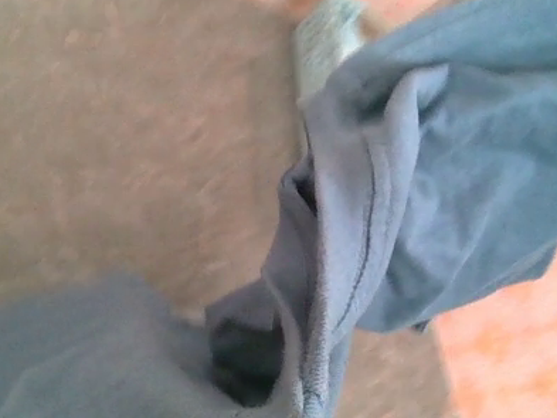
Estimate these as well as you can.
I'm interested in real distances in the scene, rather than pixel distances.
A straight line from pixel (10, 281) to pixel (241, 111) would be 32.9 centimetres long.
Pixel (10, 281) is at a depth of 38.9 centimetres.
The depth of pixel (241, 111) is 63.6 centimetres.
The distance from the camera to pixel (21, 302) is 38.7 centimetres.
Pixel (159, 29) lies at roughly 59.8 centimetres from the camera.
In this photo, of pixel (539, 10) and pixel (230, 123), the one closer to the camera is pixel (539, 10).
The estimated depth of pixel (74, 332) from the camera is 37.9 centimetres.
